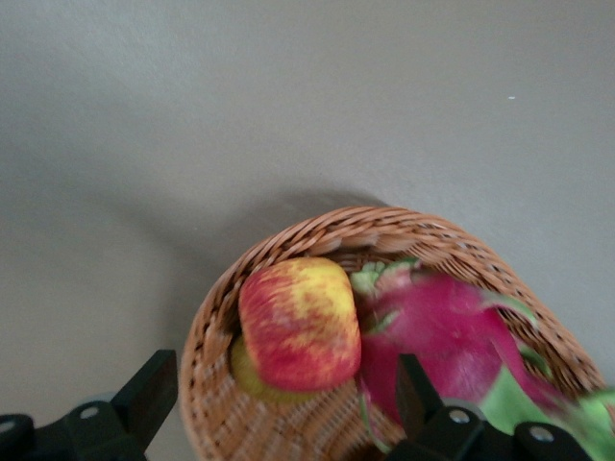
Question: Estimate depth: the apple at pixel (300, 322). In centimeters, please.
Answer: 17.2 cm

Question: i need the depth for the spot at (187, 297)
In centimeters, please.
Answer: 28.4 cm

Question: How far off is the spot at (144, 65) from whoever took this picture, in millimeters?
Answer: 254 mm

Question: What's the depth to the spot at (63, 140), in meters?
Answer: 0.257 m

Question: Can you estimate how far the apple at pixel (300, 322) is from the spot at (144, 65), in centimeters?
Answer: 20.8 cm

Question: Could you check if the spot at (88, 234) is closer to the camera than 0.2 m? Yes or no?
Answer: no

